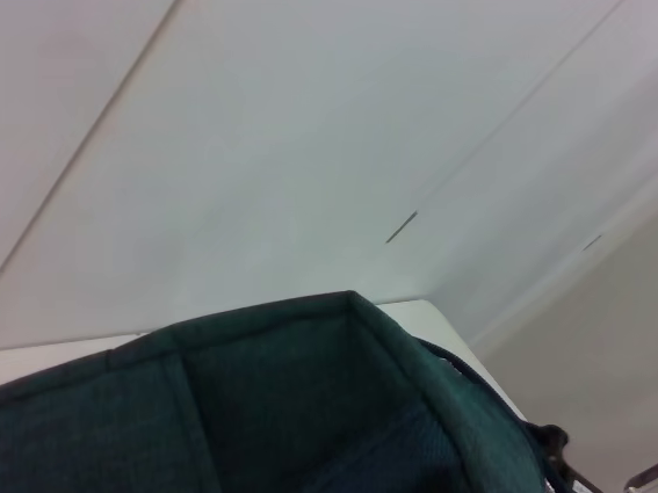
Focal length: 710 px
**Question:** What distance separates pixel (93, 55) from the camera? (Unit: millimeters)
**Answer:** 297 millimeters, roughly.

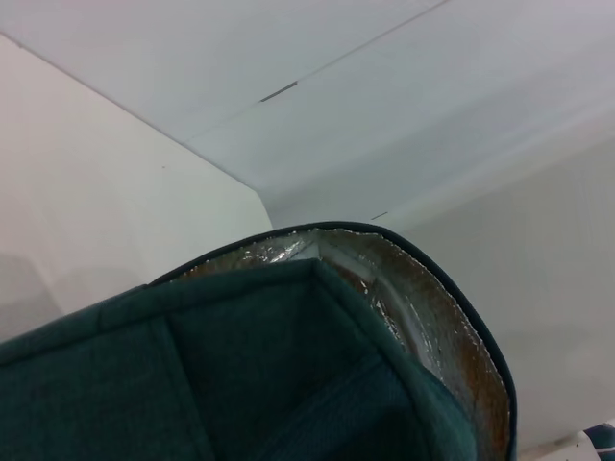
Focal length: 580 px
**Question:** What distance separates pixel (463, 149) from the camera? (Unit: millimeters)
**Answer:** 1038 millimeters, roughly.

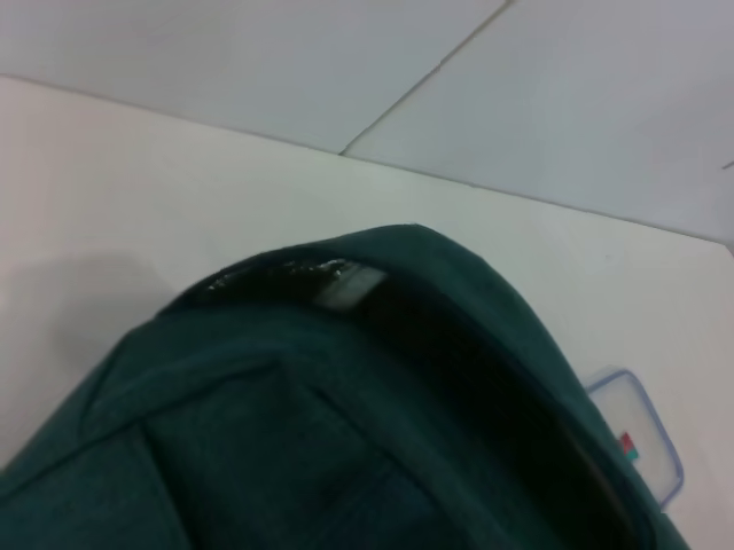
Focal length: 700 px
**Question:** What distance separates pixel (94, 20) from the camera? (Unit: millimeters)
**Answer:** 326 millimeters, roughly.

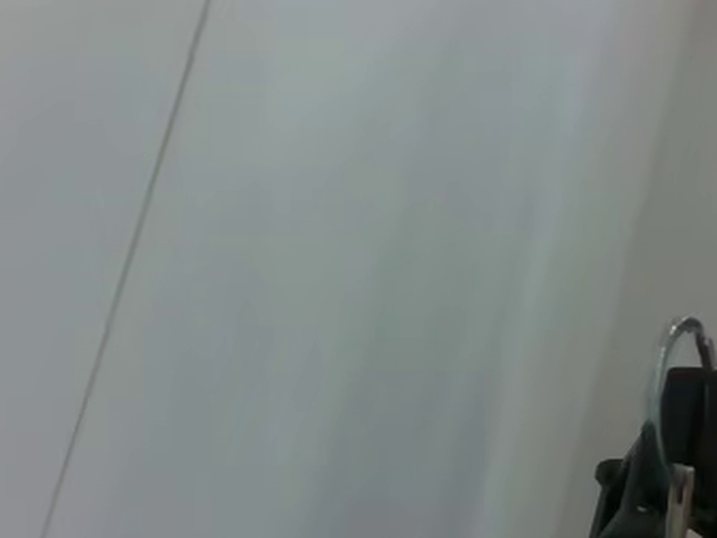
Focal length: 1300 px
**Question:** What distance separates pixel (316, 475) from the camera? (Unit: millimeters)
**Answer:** 913 millimeters, roughly.

